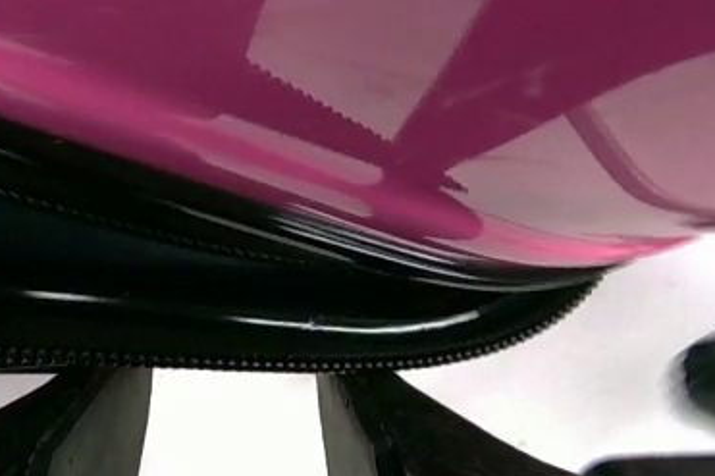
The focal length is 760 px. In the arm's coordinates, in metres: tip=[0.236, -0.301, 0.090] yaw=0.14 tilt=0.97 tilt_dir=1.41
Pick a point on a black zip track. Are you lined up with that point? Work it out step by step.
Black zip track: pixel (118, 351)
Going straight down, the gripper lands at: (132, 314)
Error right in the image ≈ -0.028 m
Error up in the image ≈ 0.001 m
Image right, in the arm's axes = (cos(yaw), sin(yaw)) = (cos(0.14), sin(0.14)) = (0.990, 0.140)
Image up, in the arm's axes = (-sin(yaw), cos(yaw)) = (-0.140, 0.990)
Move = error right × image right + error up × image up = -0.028 × (0.990, 0.140) + 0.001 × (-0.140, 0.990) = (-0.028, -0.003) m
Goal = tip + move = (0.236, -0.301) + (-0.028, -0.003) = (0.208, -0.304) m
Distance to move = √((-0.028)² + (-0.003)²) = 0.028 m
Lined up (within 0.02 m)? 0.028 ≥ 0.02, so no
